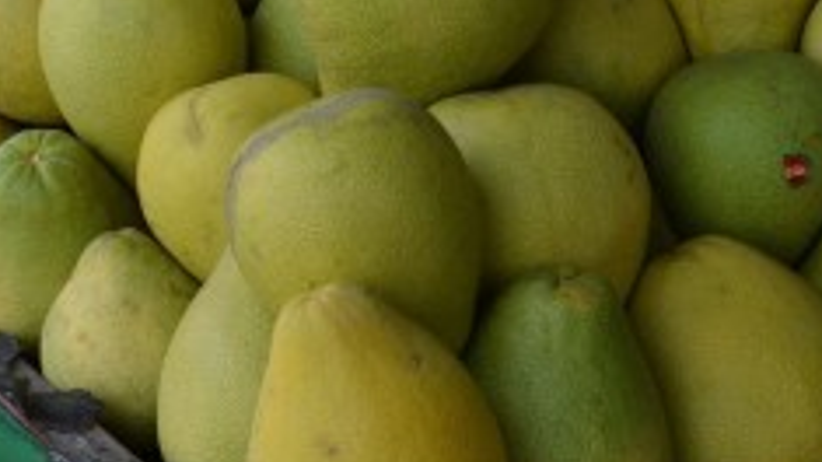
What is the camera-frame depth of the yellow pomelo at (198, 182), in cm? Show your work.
Edges: (289, 76), (179, 263)
Actual size across the line of sight ≈ 17.9 cm
Size in pixels = sqrt((289 - 179)^2 + (263 - 76)^2) = 217 px
Focal length ≈ 1660 px
Distance from the camera = focal length * actual size / size in pixels = 1660 * 17.9 / 217 = 136.9 cm
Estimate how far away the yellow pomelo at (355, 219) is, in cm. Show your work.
Edges: (249, 140), (463, 345)
Actual size across the line of sight ≈ 20.3 cm
Size in pixels = sqrt((463 - 249)^2 + (345 - 140)^2) = 296 px
Distance from the camera = focal length * actual size / size in pixels = 1660 * 20.3 / 296 = 113.8 cm
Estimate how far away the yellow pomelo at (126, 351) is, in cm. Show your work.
Edges: (157, 243), (106, 424)
Actual size across the line of sight ≈ 15.1 cm
Size in pixels = sqrt((157 - 106)^2 + (424 - 243)^2) = 188 px
Distance from the camera = focal length * actual size / size in pixels = 1660 * 15.1 / 188 = 133.3 cm
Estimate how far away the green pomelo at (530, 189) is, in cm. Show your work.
Edges: (429, 109), (628, 291)
Actual size across the line of sight ≈ 20.3 cm
Size in pixels = sqrt((628 - 429)^2 + (291 - 109)^2) = 270 px
Distance from the camera = focal length * actual size / size in pixels = 1660 * 20.3 / 270 = 124.8 cm
